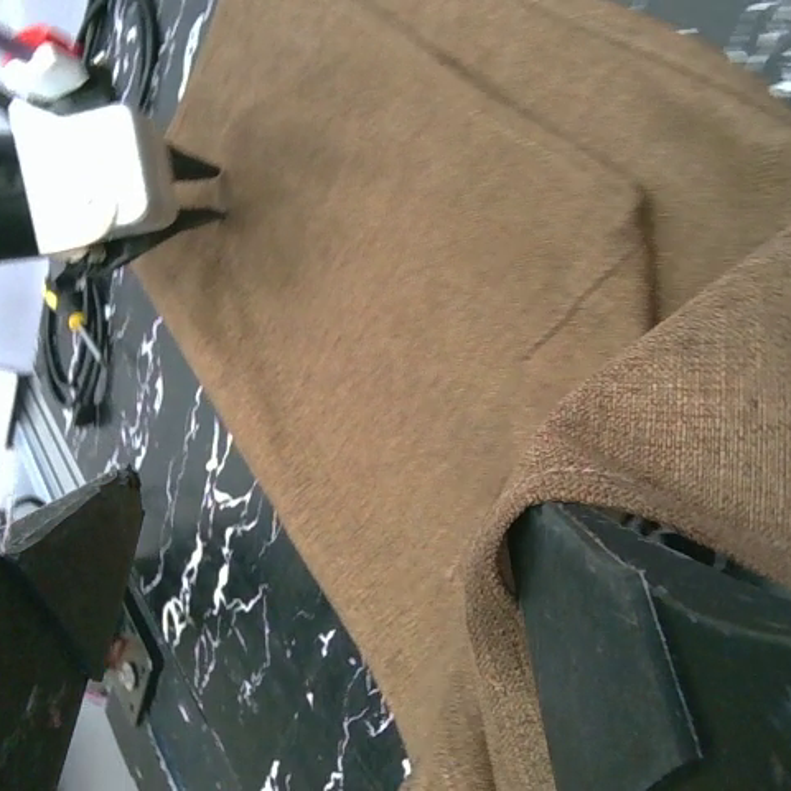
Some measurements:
Suppose you drive the end effector forward by 8 inches. Would you still come up short of the cloth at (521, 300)? Reply YES or NO.
=> NO.
side-to-side offset of the cloth from fingertips
No need to be exact.
=> My estimate is 3 inches right.
